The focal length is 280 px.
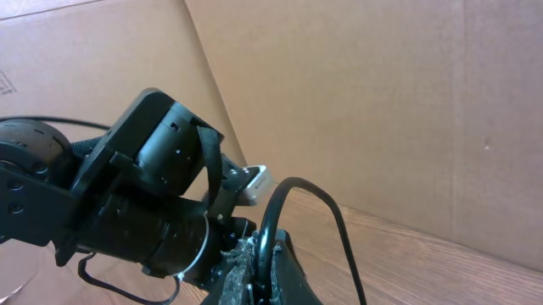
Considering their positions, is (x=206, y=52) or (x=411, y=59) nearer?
(x=411, y=59)

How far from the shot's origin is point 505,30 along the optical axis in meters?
0.326

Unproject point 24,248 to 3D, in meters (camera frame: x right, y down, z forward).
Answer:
(-0.628, 0.250, 0.699)

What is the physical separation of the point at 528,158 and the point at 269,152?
0.599 m

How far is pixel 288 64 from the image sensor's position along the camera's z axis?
0.606 m

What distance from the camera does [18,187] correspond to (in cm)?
14.4

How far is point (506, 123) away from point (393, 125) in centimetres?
16.1

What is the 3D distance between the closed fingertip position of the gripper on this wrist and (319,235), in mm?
606

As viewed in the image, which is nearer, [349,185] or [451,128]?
[451,128]

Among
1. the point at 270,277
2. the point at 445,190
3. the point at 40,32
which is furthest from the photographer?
the point at 40,32

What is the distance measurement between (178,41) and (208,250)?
781 millimetres

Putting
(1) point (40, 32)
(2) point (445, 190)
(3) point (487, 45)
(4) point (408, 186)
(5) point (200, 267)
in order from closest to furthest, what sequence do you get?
1. (5) point (200, 267)
2. (3) point (487, 45)
3. (2) point (445, 190)
4. (4) point (408, 186)
5. (1) point (40, 32)

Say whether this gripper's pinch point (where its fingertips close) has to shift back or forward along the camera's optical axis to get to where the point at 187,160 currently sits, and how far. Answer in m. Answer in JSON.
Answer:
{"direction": "forward", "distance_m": 0.099}

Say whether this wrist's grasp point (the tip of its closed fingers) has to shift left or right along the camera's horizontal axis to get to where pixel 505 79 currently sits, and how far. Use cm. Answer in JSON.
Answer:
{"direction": "right", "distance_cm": 30.3}

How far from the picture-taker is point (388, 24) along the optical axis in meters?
0.415

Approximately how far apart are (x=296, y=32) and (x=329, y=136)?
235 millimetres

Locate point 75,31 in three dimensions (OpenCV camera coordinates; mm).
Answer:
(-491, -304, 692)

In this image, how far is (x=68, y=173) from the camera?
0.590 ft

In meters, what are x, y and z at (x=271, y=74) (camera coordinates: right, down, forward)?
(0.004, -0.186, 0.663)

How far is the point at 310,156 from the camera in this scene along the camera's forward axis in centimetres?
71.6

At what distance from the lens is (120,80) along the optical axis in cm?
77.1

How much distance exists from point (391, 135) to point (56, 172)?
0.498m

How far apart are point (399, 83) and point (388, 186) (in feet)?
0.763

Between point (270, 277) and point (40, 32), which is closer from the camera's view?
point (270, 277)

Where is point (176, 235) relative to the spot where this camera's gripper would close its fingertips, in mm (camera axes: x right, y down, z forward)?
(-71, 30, 116)

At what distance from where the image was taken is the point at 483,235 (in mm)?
482

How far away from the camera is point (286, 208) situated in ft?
2.609
